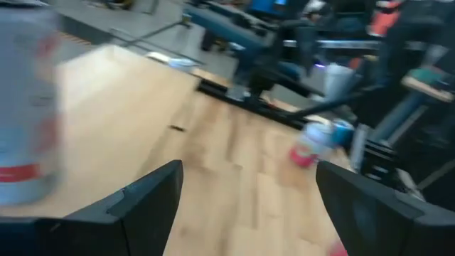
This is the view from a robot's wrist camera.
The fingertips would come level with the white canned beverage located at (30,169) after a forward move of 55 millimeters.
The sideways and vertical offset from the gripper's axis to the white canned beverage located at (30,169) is 160 millimeters to the left and 31 millimeters down.
